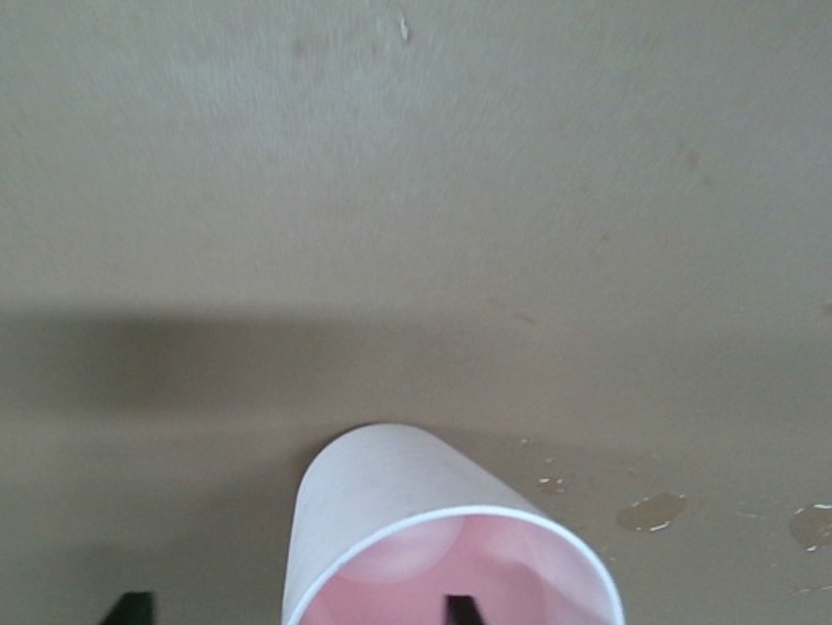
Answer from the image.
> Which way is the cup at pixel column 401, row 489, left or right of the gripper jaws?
right
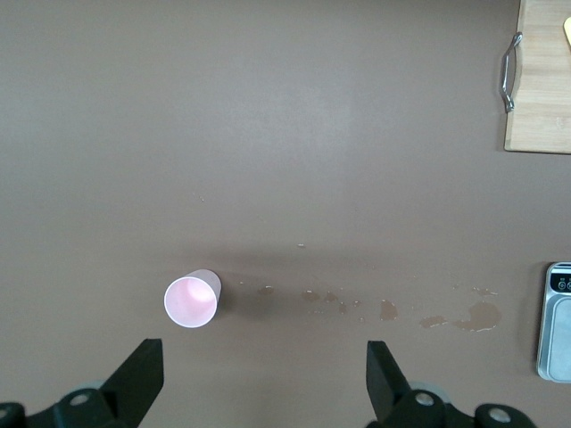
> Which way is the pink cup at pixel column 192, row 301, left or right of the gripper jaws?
left
